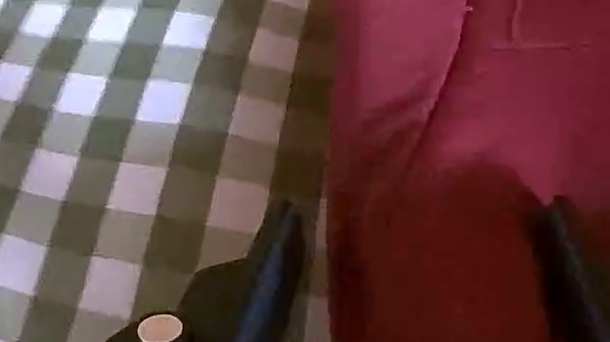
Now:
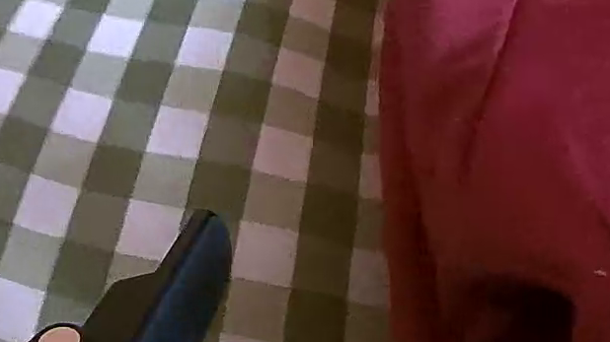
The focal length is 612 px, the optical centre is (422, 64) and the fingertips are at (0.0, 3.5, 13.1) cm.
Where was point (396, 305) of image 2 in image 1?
out of view
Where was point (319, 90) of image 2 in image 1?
[278, 135]
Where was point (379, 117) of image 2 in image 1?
[330, 162]
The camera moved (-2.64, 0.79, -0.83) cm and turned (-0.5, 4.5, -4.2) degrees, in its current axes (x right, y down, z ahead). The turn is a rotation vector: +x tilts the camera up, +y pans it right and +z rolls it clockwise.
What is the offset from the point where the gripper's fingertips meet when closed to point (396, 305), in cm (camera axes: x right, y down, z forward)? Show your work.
Match in image 1: out of view, so can't triangulate
Depth by eye ≈ 12.7 cm
Right of the camera ≈ -0.6 cm
Down from the camera ≈ 5.3 cm
From the fingertips = (right, down, depth) - fingertips = (-0.6, 5.3, 12.7) - (0.0, 3.5, 13.1) = (-0.6, 1.8, -0.4) cm
If I closed now, would that point be between the fingertips? maybe
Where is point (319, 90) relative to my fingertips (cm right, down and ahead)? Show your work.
Match in image 1: (278, 135)
Lens distortion: small
Corrected for the turn = (278, 135) rotated by (0.5, -4.5, 4.2) degrees = (222, 118)
Shift in x = 222 - 319 = -97 px
Pixels from centre = 222 - 422 = -200 px
Depth = (focal length × move right - pixels from centre × move ahead) / shift = (612 × (-2.64) - (-200) × (-0.83)) / (-97) = (-1615.68 - 166) / (-97) = -1781.68 / (-97) = 18.4 cm
Right of the camera = (x - centre x) × depth / focal length = (319 - 422) × 18.4 / 612 = -3.1 cm
Down from the camera = (y - centre y) × depth / focal length = (90 - 64) × 18.4 / 612 = 0.8 cm
From the fingertips = (right, down, depth) - fingertips = (-3.1, 0.8, 18.4) - (0.0, 3.5, 13.1) = (-3.1, -2.7, 5.3) cm
If I closed now, would that point be between the fingertips? no
